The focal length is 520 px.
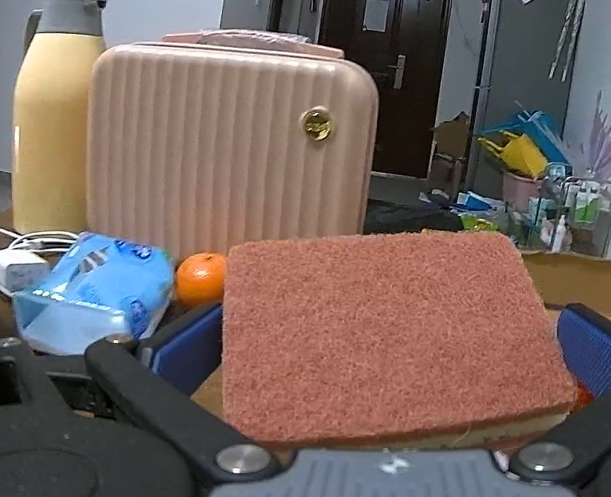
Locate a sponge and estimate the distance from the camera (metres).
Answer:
(391,329), 0.134 metres

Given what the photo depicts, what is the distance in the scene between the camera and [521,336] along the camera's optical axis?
13.1cm

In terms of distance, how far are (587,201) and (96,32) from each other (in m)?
1.798

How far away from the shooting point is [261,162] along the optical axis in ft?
1.580

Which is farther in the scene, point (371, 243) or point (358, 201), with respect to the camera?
point (358, 201)

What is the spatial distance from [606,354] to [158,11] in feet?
9.628

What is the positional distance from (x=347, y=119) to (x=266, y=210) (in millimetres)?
117

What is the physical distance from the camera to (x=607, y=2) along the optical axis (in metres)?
2.017

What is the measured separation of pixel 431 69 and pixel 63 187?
14.504ft

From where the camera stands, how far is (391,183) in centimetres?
460.3

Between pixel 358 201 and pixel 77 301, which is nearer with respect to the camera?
pixel 77 301

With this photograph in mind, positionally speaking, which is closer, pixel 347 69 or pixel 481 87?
pixel 347 69

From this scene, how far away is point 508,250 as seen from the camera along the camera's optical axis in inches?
6.32

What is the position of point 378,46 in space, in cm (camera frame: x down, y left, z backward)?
(-186.0, -63.8, -448.3)

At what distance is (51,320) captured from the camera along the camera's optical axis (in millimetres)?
360

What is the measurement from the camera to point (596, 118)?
7.000 ft

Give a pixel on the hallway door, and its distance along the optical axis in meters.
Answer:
(389, 64), 4.517 meters

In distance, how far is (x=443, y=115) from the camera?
14.975 feet

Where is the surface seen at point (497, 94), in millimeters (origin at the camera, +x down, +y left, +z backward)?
(-881, -1094, -2740)
